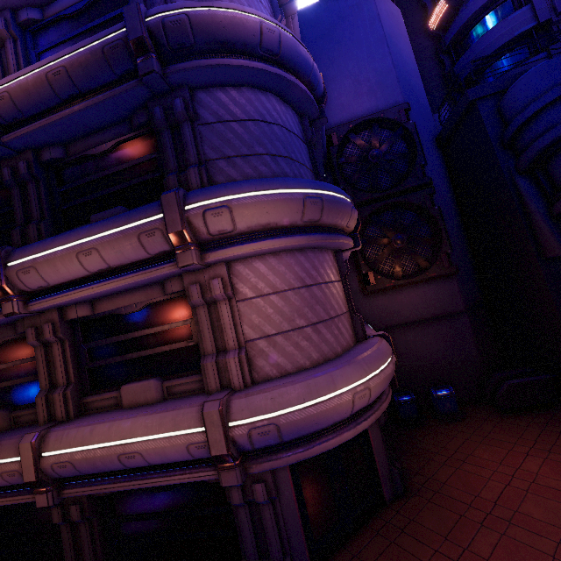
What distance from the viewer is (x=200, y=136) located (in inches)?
286

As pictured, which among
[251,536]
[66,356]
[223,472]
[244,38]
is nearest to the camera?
[223,472]

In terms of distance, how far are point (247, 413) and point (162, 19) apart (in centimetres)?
906

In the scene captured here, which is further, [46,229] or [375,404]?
[46,229]

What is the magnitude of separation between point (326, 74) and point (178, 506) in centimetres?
1921

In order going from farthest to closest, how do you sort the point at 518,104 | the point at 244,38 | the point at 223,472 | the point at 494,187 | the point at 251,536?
the point at 494,187 → the point at 518,104 → the point at 244,38 → the point at 251,536 → the point at 223,472

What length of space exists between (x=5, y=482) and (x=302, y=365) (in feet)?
25.8

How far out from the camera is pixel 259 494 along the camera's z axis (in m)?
6.21

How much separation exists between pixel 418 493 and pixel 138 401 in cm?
841

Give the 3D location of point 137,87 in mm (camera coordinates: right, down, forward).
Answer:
(-3563, -4805, 6973)

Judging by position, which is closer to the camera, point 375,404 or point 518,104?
point 375,404

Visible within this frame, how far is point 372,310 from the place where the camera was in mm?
13977

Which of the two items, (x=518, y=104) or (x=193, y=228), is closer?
(x=193, y=228)

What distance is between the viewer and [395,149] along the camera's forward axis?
1365 cm

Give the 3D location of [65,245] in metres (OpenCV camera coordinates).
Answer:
(-5.21, -0.84, 6.79)

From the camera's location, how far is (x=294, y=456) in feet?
19.6

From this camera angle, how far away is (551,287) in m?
10.5

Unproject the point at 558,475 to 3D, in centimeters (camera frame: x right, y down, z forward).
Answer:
(772, 541, 778)

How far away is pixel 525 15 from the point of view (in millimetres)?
16016

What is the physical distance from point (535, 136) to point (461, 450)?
11.4 meters

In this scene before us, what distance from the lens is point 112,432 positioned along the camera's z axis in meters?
6.32

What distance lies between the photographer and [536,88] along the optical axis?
397 inches

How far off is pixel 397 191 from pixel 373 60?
7.37m
